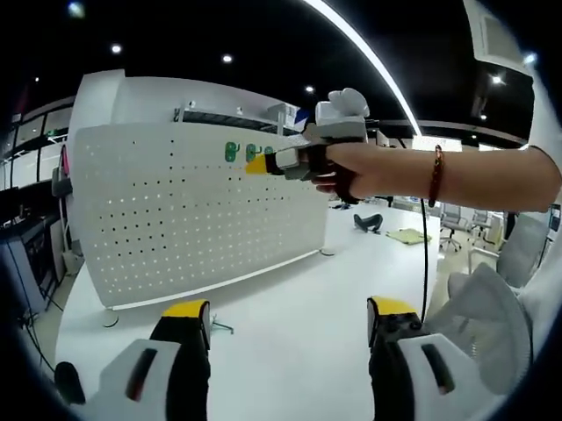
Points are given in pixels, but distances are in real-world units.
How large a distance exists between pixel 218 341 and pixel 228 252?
214 millimetres

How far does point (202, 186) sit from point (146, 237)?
0.513ft

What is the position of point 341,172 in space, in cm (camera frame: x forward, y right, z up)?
(23.9, 7.5, 5.7)

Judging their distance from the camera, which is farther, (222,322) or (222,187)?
(222,187)

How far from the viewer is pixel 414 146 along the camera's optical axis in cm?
436.7

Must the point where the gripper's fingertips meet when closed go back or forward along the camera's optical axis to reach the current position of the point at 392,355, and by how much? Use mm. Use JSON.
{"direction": "back", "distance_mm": 76}

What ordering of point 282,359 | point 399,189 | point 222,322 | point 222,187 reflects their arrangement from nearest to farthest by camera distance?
point 399,189 → point 282,359 → point 222,322 → point 222,187

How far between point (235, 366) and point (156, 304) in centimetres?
22.9

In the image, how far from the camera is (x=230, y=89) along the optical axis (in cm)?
253.0

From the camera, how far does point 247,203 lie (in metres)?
0.429

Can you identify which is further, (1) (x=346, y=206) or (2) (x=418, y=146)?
(2) (x=418, y=146)

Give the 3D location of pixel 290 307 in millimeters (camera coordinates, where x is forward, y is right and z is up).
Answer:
(362, 10, -198)

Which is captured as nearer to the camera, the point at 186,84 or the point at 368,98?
the point at 186,84

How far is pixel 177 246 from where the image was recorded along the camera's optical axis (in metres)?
0.332

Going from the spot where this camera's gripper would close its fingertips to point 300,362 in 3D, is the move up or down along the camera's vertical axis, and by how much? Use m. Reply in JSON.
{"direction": "down", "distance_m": 0.180}

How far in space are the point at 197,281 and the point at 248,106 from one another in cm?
325.1

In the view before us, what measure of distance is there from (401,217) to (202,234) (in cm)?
151.8

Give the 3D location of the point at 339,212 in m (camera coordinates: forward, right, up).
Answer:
(1.396, 0.416, 0.016)

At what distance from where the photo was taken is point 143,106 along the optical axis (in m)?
1.674

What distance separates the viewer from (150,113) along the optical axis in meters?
1.778

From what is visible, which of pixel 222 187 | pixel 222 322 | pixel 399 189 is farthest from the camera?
pixel 222 187

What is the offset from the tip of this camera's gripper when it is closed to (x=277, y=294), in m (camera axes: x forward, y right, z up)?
(0.283, -0.017, -0.136)

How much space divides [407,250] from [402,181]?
65.7cm

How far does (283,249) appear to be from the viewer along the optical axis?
21.38 inches

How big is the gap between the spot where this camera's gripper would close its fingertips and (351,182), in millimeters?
161

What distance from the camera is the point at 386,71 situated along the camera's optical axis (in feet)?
5.429

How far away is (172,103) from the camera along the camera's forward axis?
1966 mm
